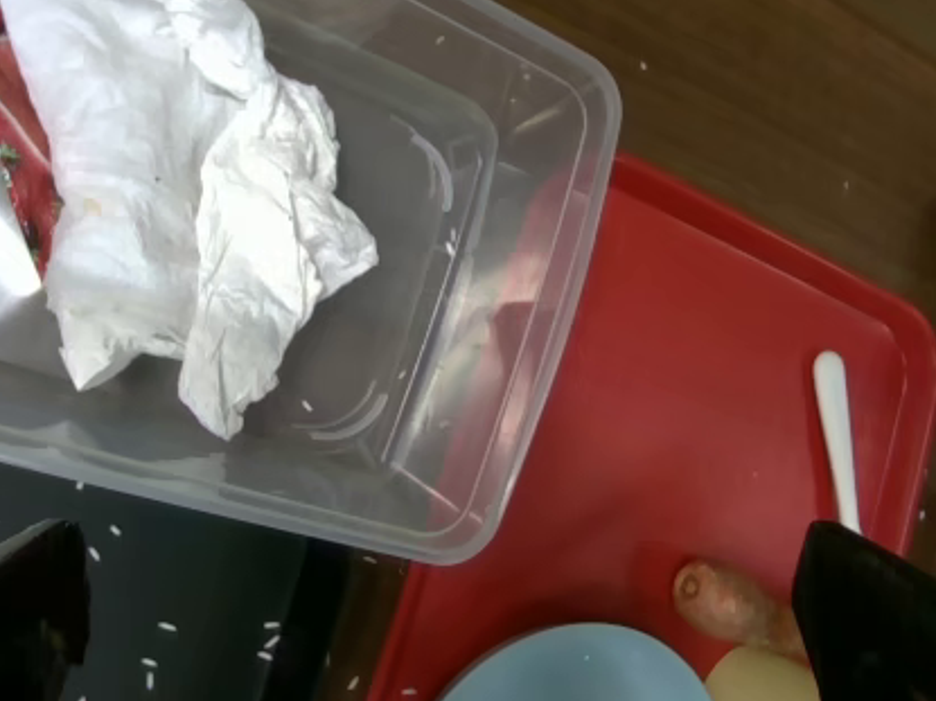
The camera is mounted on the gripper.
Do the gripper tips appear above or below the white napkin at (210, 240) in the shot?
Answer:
Below
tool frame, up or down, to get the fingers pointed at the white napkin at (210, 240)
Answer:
Down
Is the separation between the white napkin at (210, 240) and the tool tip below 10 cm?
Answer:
No
